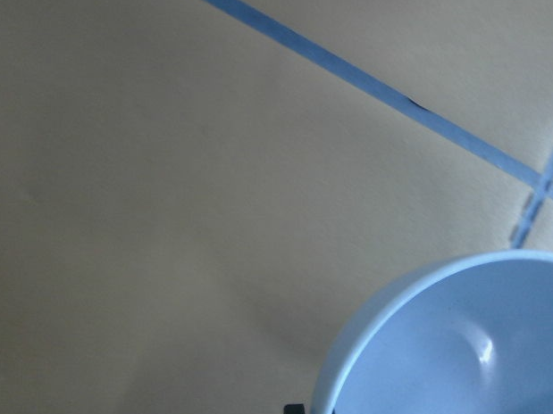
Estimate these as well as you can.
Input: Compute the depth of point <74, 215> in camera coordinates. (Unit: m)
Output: 0.217 m.
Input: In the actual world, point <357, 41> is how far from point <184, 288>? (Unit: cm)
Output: 17.0 cm.
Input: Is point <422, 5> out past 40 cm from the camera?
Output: Nope.
